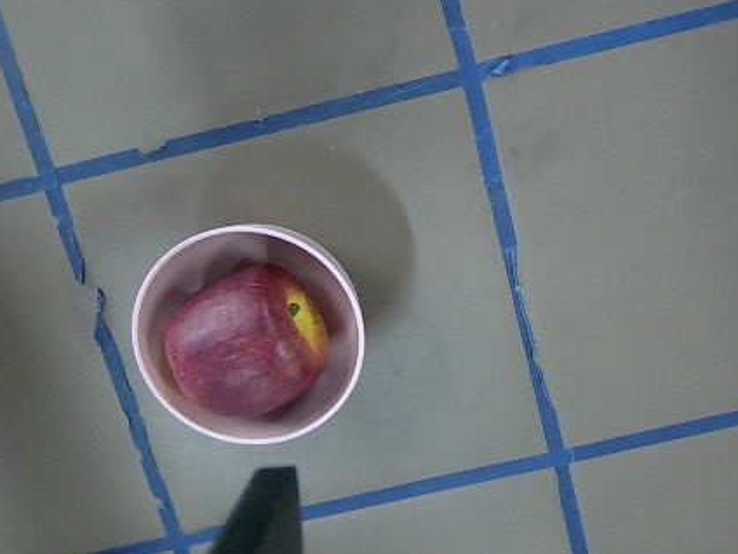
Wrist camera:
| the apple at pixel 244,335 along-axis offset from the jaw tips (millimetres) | 251 |
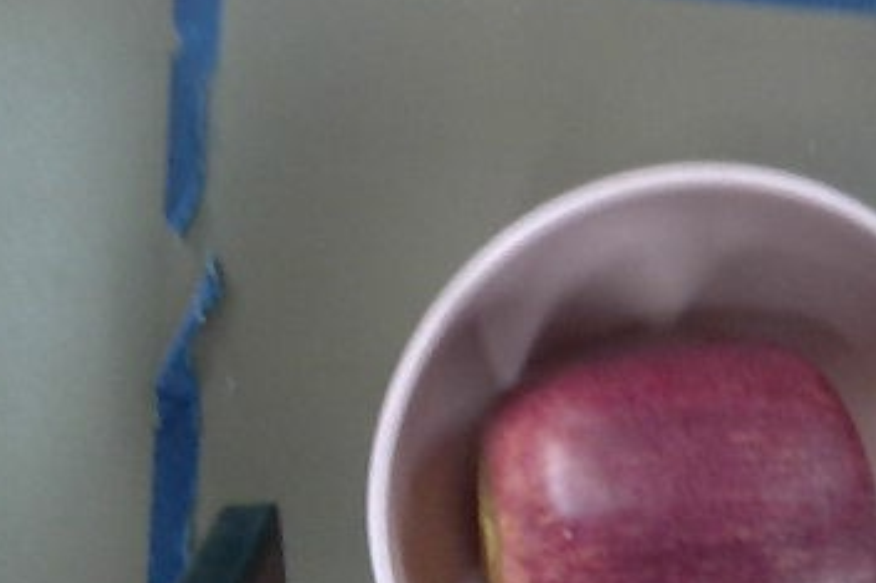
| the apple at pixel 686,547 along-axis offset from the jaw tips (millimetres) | 45 |
